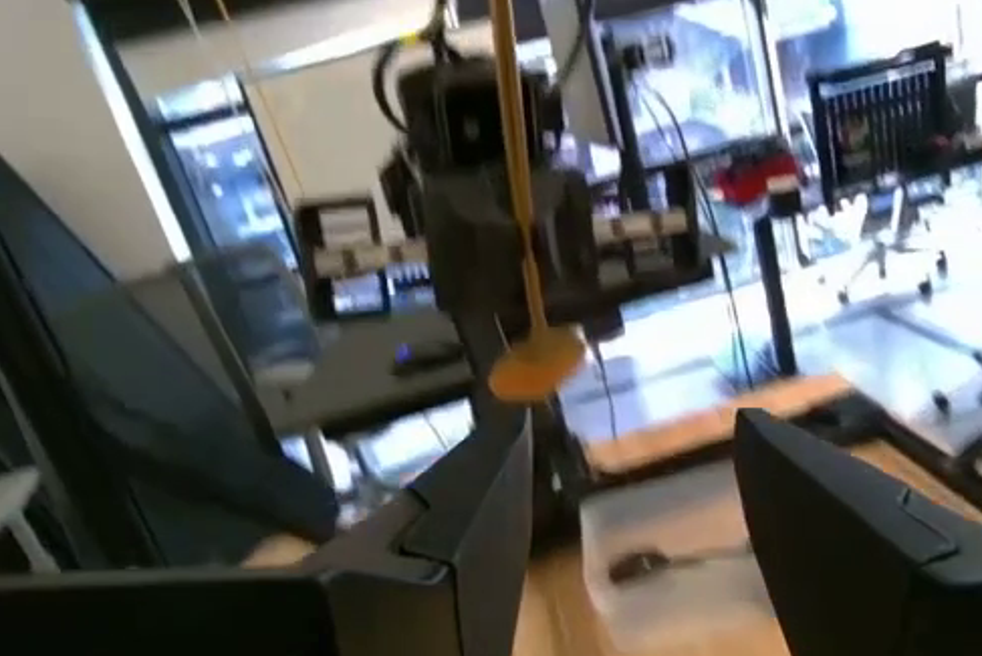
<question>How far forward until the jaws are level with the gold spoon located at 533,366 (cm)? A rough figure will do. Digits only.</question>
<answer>14</answer>
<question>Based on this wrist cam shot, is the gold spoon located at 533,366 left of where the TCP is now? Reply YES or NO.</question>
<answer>YES.</answer>
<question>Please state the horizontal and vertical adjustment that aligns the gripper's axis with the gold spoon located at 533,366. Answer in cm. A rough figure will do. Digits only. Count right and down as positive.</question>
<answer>-3, 6</answer>
